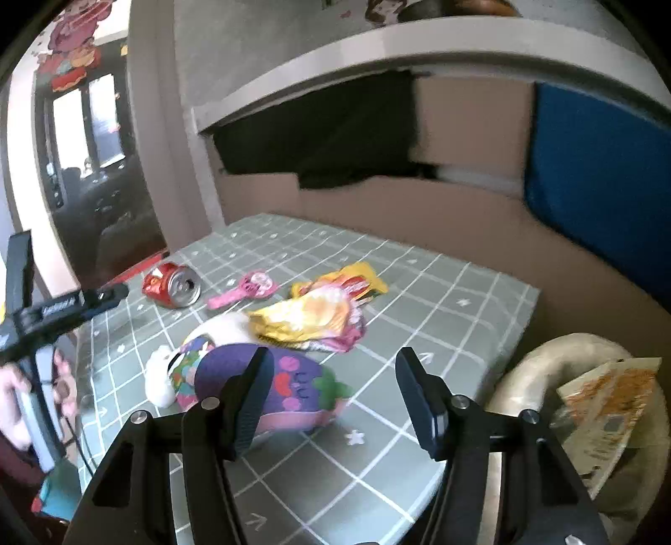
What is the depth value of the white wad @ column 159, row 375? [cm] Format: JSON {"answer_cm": 18.7}
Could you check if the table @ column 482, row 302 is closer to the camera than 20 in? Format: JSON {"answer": true}
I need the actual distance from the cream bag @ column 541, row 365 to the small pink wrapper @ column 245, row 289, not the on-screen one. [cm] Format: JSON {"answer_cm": 32.8}
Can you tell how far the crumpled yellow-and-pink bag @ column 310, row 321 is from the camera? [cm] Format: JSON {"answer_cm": 23.4}
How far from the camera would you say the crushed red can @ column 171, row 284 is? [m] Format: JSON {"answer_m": 0.294}
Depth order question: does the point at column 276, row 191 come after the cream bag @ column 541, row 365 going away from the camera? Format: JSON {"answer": true}
